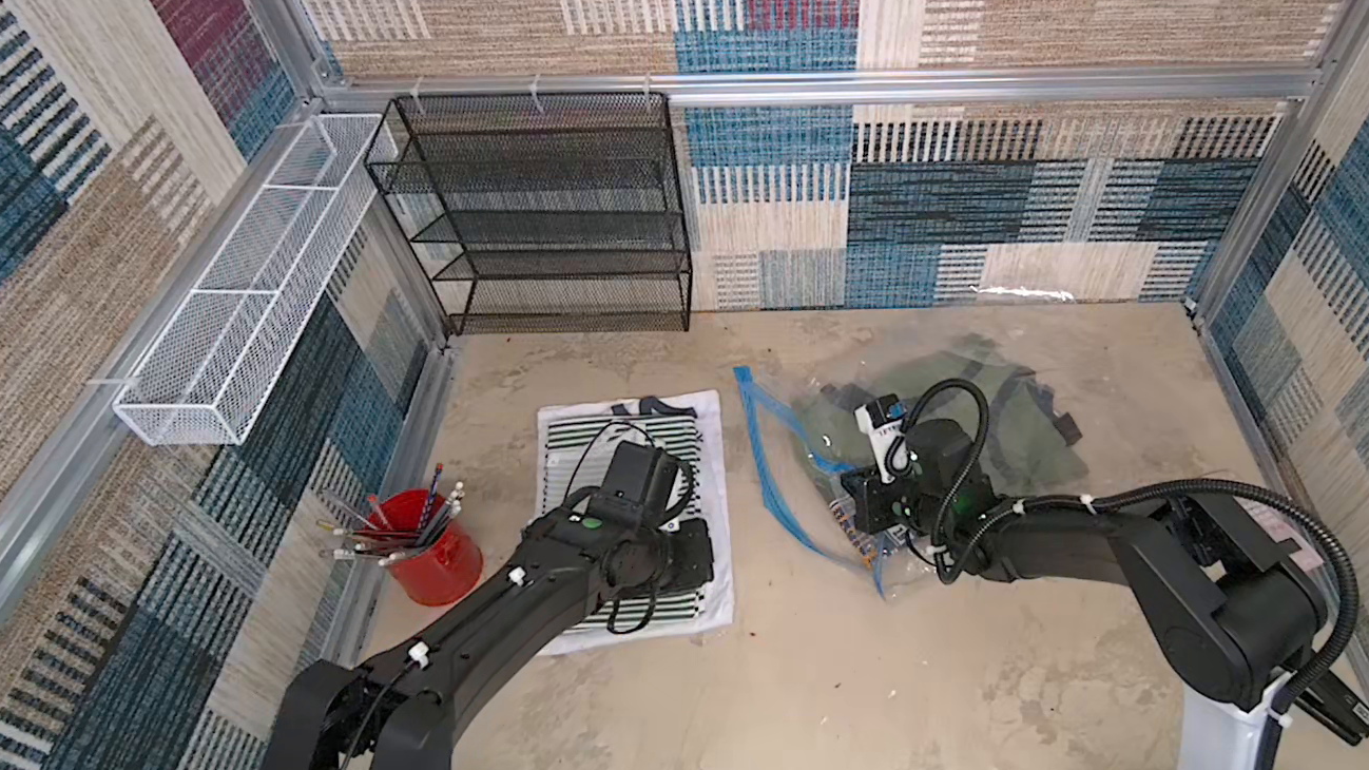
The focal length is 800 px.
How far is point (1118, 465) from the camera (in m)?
1.05
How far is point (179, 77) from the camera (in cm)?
75.3
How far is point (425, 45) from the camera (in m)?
0.92
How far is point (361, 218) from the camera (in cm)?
86.4
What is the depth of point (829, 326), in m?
1.23
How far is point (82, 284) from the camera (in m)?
0.64
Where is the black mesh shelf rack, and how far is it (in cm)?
(519, 212), 112.2 cm
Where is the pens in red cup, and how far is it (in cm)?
(384, 541), 88.5 cm
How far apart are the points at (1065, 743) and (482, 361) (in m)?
0.92
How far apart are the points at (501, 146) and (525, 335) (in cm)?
29.5
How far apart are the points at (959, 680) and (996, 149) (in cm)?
67.2
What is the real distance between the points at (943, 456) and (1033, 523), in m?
0.11
